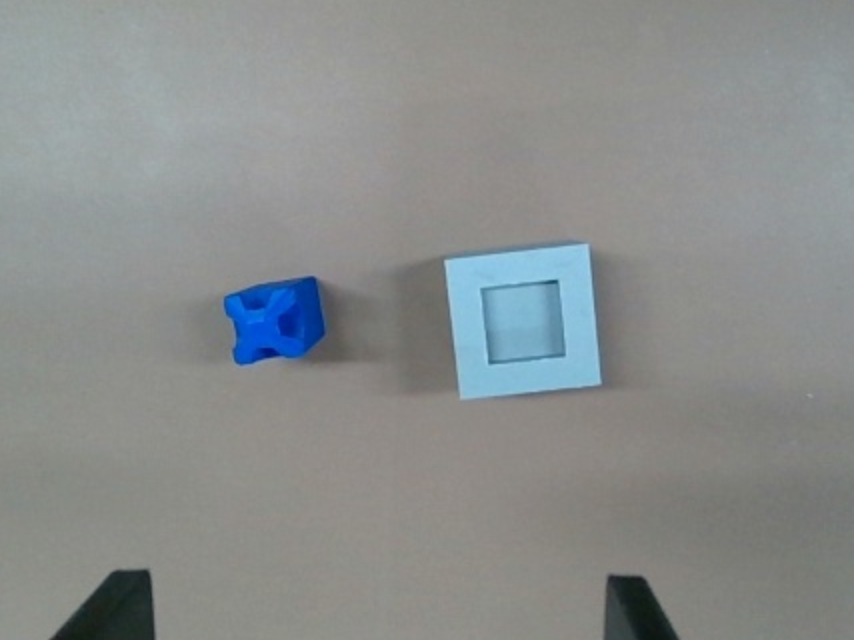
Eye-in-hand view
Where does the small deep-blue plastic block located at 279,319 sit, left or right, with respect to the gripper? left
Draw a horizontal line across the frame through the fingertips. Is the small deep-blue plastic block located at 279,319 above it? yes
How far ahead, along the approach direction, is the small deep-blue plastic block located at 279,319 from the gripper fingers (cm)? approx. 33.6cm
